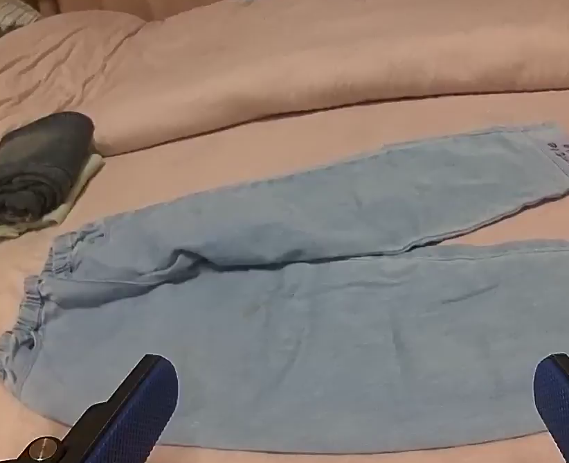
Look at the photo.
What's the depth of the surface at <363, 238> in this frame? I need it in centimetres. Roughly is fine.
33 cm

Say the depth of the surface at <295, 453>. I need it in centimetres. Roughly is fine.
22 cm

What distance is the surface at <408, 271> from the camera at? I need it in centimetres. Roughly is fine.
30 cm

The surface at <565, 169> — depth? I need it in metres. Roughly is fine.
0.33 m

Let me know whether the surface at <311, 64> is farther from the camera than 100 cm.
No

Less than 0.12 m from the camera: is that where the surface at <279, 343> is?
No

